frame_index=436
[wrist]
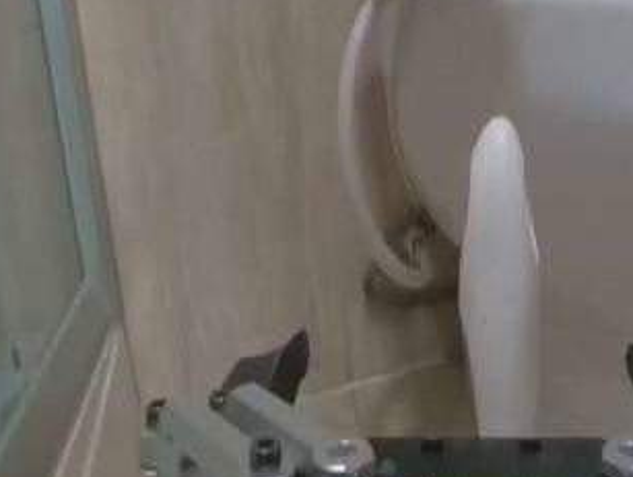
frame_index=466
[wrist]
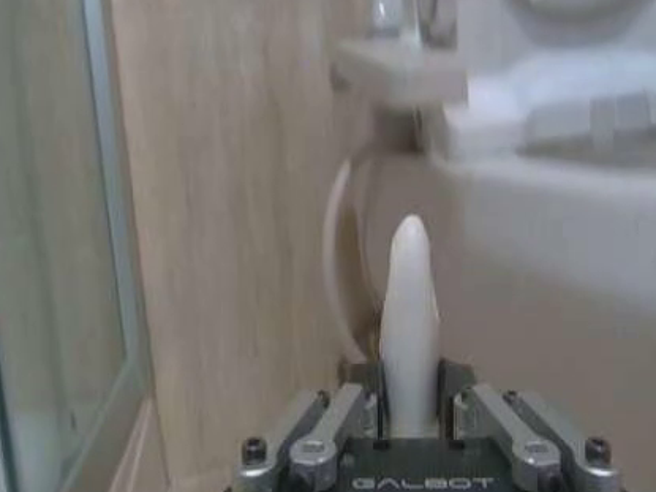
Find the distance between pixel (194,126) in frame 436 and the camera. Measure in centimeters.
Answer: 81.1 centimetres
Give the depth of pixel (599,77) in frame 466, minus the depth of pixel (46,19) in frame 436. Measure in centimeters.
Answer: -21.6 centimetres
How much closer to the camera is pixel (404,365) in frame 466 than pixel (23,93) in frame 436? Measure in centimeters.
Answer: 52.3 centimetres
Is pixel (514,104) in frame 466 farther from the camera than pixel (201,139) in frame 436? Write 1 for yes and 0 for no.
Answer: 0
